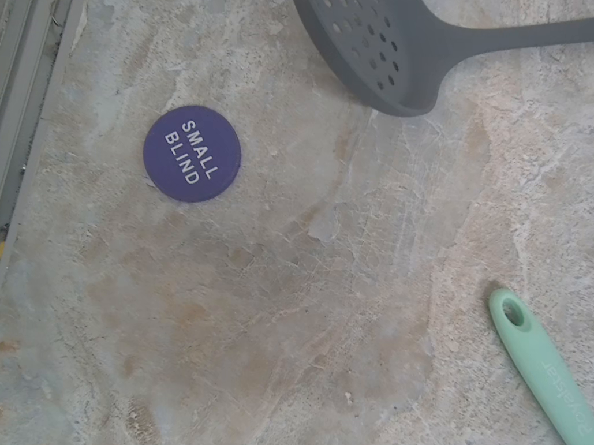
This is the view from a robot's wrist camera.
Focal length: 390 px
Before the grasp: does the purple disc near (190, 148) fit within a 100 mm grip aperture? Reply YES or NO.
YES.
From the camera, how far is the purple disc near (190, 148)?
Approximately 192 mm.
